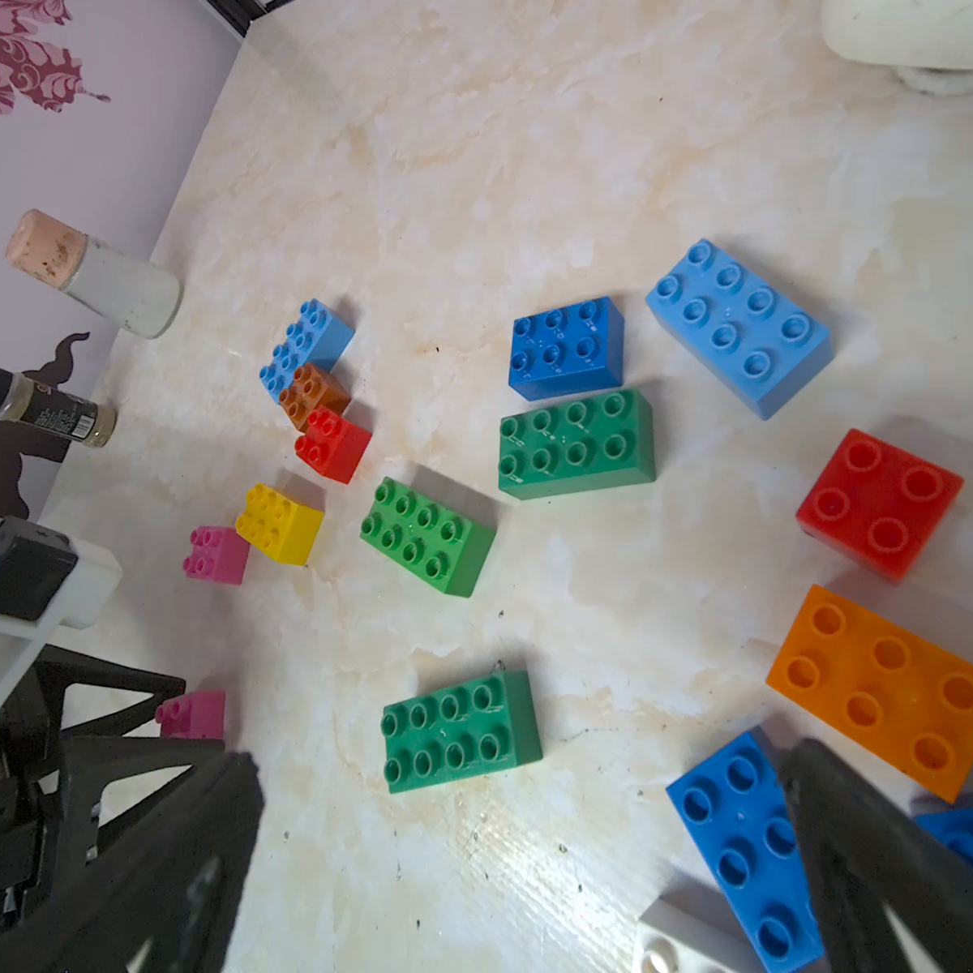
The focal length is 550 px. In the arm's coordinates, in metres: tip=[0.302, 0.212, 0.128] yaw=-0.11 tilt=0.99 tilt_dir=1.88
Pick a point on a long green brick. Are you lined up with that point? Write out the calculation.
Long green brick: pixel (467, 731)
Where the gripper would land if lowered straight down: (691, 761)
Error right in the image ≈ -0.087 m
Error up in the image ≈ 0.006 m
Image right, in the arm's axes = (cos(yaw), sin(yaw)) = (cos(-0.11), sin(-0.11)) = (0.994, -0.110)
Image up, in the arm's axes = (-sin(yaw), cos(yaw)) = (0.110, 0.994)
Move = error right × image right + error up × image up = -0.087 × (0.994, -0.110) + 0.006 × (0.110, 0.994) = (-0.086, 0.016) m
Target = tip + move = (0.302, 0.212) + (-0.086, 0.016) = (0.216, 0.228) m
Distance to move = √((-0.086)² + 0.016²) = 0.087 m
Lined up (within 0.02 m)? 0.087 ≥ 0.02, so no
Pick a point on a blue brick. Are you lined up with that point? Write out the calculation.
Blue brick: pixel (759, 342)
Where the gripper would land if lowered straight down: (691, 761)
Error right in the image ≈ 0.041 m
Error up in the image ≈ 0.130 m
Image right, in the arm's axes = (cos(yaw), sin(yaw)) = (cos(-0.11), sin(-0.11)) = (0.994, -0.110)
Image up, in the arm's axes = (-sin(yaw), cos(yaw)) = (0.110, 0.994)
Move = error right × image right + error up × image up = 0.041 × (0.994, -0.110) + 0.130 × (0.110, 0.994) = (0.055, 0.125) m
Target = tip + move = (0.302, 0.212) + (0.055, 0.125) = (0.357, 0.337) m
Distance to move = √(0.055² + 0.125²) = 0.137 m
Lined up (within 0.02 m)? 0.137 ≥ 0.02, so no
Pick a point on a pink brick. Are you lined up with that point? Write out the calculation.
Pink brick: pixel (191, 717)
Where the gripper would land if lowered straight down: (691, 761)
Error right in the image ≈ -0.286 m
Error up in the image ≈ 0.012 m
Image right, in the arm's axes = (cos(yaw), sin(yaw)) = (cos(-0.11), sin(-0.11)) = (0.994, -0.110)
Image up, in the arm's axes = (-sin(yaw), cos(yaw)) = (0.110, 0.994)
Move = error right × image right + error up × image up = -0.286 × (0.994, -0.110) + 0.012 × (0.110, 0.994) = (-0.283, 0.043) m
Target = tip + move = (0.302, 0.212) + (-0.283, 0.043) = (0.019, 0.255) m
Distance to move = √((-0.283)² + 0.043²) = 0.286 m
Lined up (within 0.02 m)? 0.286 ≥ 0.02, so no
